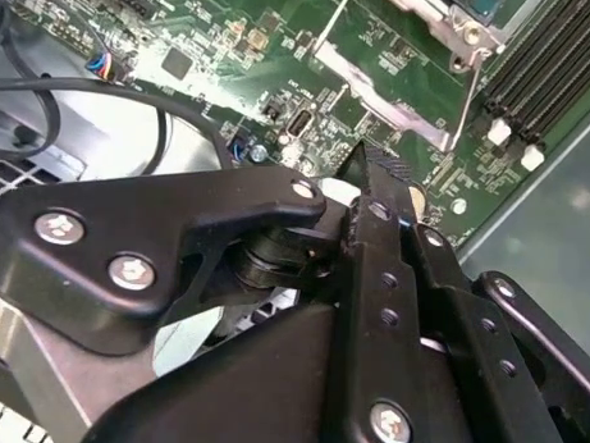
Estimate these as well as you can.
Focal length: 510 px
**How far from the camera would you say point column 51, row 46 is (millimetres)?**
approx. 241 mm

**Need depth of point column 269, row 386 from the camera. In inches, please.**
approx. 2.8 in

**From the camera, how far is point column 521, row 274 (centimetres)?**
approx. 20.8 cm

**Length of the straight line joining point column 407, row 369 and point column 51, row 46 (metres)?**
approx. 0.234 m

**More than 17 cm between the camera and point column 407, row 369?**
no

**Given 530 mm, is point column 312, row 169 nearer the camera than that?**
yes

